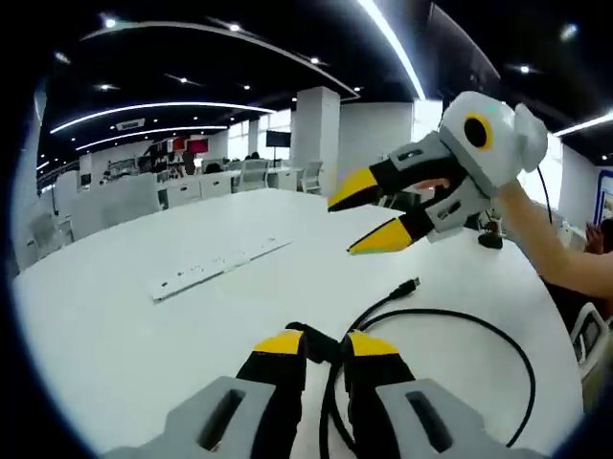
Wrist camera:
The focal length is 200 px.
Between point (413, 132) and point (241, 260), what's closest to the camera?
point (241, 260)

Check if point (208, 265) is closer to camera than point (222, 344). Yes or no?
No.

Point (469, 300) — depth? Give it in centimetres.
21.7

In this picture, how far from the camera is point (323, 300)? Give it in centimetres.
24.3

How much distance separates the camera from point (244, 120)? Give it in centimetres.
554.3

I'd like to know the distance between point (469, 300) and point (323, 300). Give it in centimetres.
20.8

